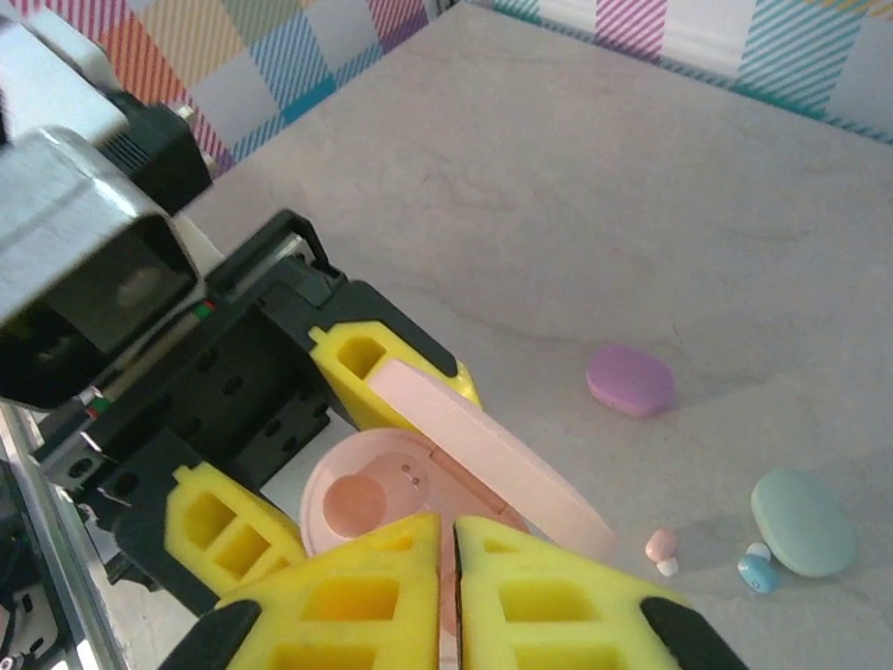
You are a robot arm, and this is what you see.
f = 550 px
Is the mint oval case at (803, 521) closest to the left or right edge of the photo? right
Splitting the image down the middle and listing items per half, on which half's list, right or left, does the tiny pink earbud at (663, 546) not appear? left
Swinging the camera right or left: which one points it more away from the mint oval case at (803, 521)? left
